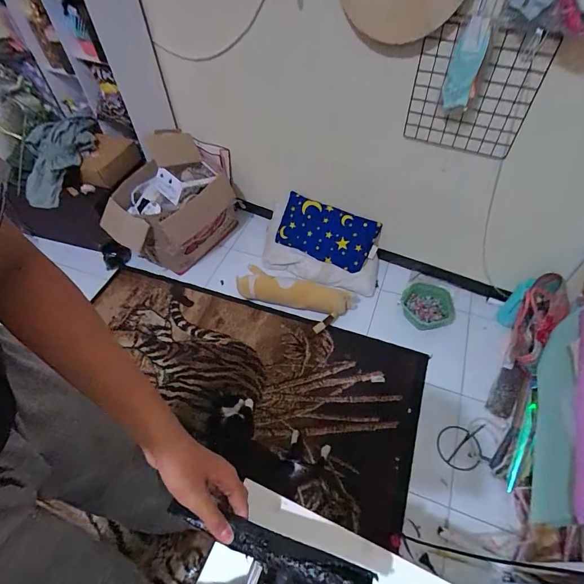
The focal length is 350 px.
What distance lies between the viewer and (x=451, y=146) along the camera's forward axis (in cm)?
125.9

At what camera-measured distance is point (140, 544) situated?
3.492 feet

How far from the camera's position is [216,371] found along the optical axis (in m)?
1.407

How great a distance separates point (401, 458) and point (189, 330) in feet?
3.157

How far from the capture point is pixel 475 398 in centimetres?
131.0

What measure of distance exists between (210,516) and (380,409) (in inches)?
40.58

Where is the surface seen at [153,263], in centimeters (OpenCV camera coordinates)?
(-67.0, -13.7, 170.1)

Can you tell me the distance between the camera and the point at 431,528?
1075 mm

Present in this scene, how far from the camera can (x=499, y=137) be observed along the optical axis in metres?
1.149

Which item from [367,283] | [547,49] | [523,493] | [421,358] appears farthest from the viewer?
[367,283]

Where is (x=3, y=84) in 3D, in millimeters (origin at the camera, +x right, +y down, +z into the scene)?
(-1161, -832, 1418)

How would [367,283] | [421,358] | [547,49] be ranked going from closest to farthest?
[547,49] → [421,358] → [367,283]

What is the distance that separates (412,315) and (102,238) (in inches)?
56.50

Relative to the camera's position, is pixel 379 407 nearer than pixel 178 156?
Yes

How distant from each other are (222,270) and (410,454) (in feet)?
3.601

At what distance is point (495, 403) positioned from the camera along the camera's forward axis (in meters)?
1.268

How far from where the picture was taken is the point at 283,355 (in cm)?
144.9

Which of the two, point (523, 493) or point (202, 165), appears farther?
point (202, 165)

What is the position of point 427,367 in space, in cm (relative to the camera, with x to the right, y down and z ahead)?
(53.7, 30.0, 139.8)

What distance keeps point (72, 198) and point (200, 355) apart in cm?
90.0

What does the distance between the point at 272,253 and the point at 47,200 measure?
996 mm

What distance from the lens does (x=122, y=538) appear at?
1.079 m

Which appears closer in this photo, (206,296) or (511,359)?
(511,359)
